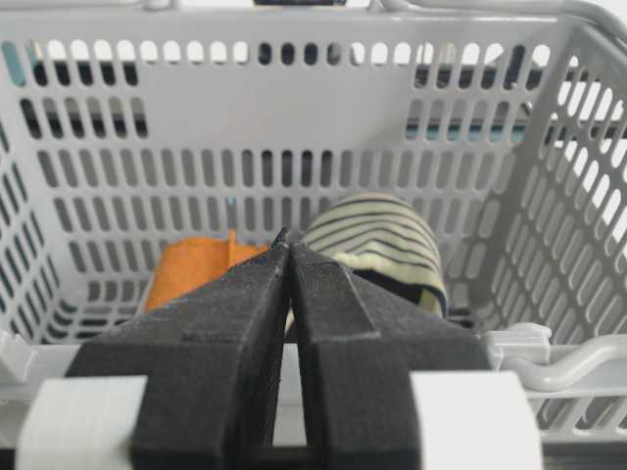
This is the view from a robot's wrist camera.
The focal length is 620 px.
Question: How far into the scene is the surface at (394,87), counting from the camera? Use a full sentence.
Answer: Along the camera's viewing axis, the surface at (394,87) is 398 mm out.

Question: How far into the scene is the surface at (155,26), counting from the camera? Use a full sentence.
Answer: Along the camera's viewing axis, the surface at (155,26) is 360 mm out.

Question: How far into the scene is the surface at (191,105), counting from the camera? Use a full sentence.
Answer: Along the camera's viewing axis, the surface at (191,105) is 399 mm out.

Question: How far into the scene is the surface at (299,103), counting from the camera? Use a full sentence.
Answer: Along the camera's viewing axis, the surface at (299,103) is 403 mm out.

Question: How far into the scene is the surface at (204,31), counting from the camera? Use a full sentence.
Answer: Along the camera's viewing axis, the surface at (204,31) is 364 mm out.

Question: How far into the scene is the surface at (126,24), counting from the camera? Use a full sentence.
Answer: Along the camera's viewing axis, the surface at (126,24) is 358 mm out.

